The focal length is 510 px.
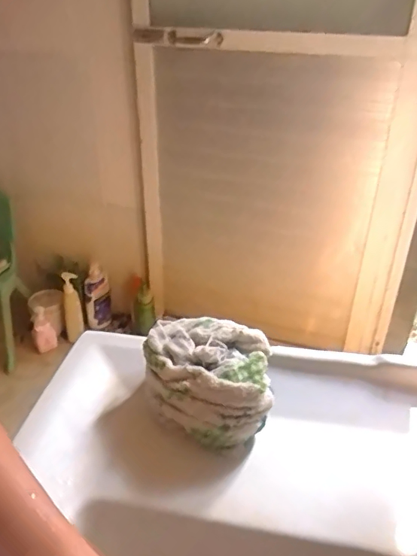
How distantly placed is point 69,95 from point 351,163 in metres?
0.827

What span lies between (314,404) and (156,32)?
1.106 m

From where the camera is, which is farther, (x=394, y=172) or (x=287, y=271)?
(x=287, y=271)

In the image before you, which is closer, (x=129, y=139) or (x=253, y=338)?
(x=253, y=338)

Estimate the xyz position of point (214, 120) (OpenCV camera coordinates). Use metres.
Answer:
(0.014, -0.437, 1.406)

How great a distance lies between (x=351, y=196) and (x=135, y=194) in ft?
2.046

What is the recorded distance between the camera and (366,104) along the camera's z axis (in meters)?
1.201

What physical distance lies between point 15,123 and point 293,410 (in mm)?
1439

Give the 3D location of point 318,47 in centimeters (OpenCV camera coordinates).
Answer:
(25.5, -54.0, 119.2)

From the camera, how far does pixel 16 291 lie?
5.512 feet

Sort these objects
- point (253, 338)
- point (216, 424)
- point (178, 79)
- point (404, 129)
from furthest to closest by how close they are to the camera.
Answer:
point (178, 79)
point (404, 129)
point (253, 338)
point (216, 424)

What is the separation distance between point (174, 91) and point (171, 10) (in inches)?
9.50

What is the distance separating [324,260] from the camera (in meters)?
1.493

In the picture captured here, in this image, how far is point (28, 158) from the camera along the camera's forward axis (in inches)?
64.13

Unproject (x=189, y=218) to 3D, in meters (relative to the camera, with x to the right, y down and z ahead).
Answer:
(-0.062, -0.188, 1.597)

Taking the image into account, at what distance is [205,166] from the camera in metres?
1.484

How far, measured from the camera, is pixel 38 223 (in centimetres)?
170.4

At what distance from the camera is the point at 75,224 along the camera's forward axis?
1.669 meters

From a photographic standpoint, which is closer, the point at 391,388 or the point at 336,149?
the point at 391,388

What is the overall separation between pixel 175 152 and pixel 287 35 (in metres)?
0.461

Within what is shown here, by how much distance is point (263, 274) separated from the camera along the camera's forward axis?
1.583 m

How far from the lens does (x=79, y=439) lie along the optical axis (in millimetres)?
454

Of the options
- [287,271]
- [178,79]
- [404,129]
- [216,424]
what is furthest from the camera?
[287,271]
